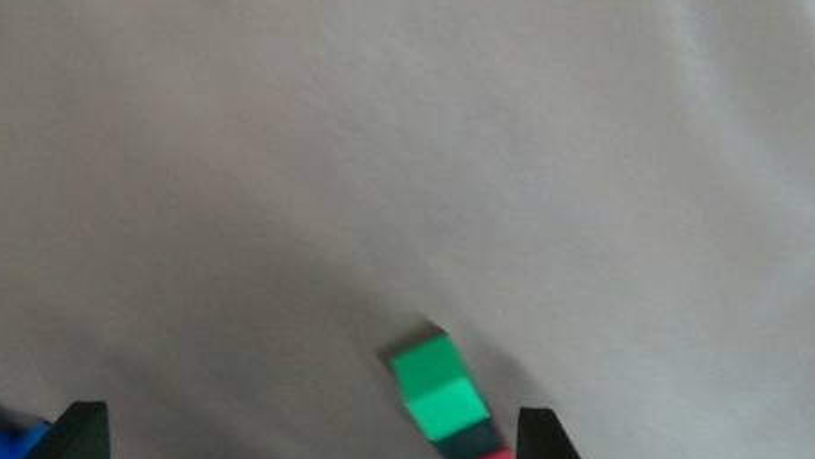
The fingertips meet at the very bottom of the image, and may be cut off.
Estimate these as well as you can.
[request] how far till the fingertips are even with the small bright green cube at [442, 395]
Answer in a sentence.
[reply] The forward distance from the fingertips along the gripper's pointing direction to the small bright green cube at [442, 395] is 19.1 cm.
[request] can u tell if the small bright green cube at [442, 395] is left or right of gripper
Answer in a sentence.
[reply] Aligning the TCP with the small bright green cube at [442, 395] requires a shift to the right.
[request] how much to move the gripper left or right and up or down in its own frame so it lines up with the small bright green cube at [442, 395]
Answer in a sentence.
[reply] In the gripper's frame, pointing the fingers straight at the small bright green cube at [442, 395] calls for a shift of 5.5 cm right and 6.3 cm down.
